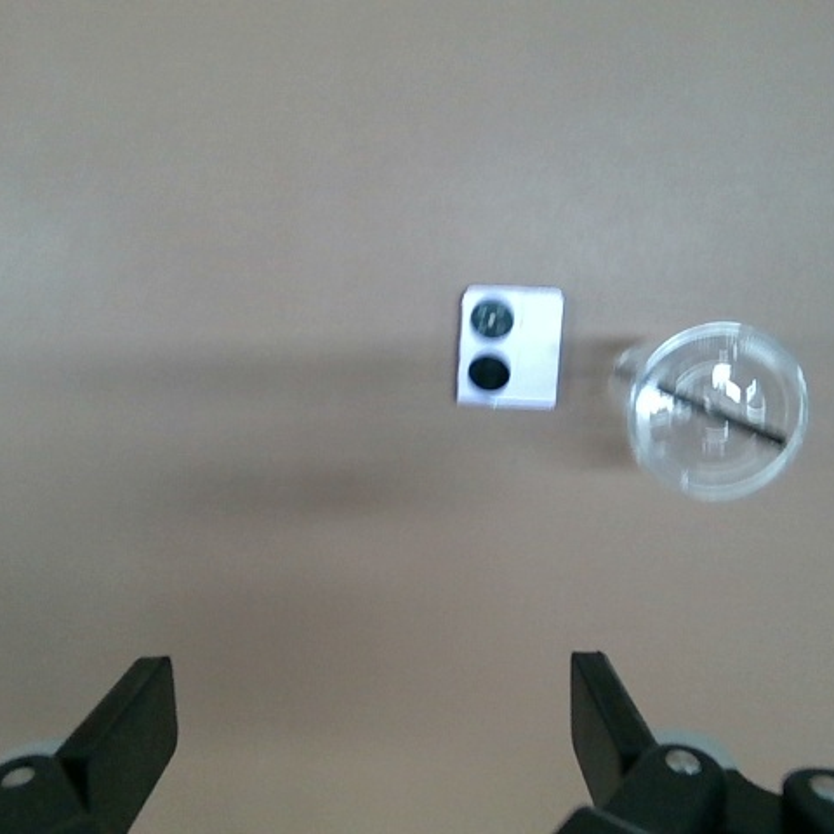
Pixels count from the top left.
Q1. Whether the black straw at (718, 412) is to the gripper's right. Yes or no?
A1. Yes.

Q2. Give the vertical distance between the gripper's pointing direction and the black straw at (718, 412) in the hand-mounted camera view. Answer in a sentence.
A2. In the gripper's frame, the black straw at (718, 412) sits relative to its pointing line, up or down, at 39 millimetres up.

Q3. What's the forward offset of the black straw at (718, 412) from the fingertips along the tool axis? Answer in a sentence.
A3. The black straw at (718, 412) lies ahead of the gripper tips, along the gripper axis, by 210 millimetres.

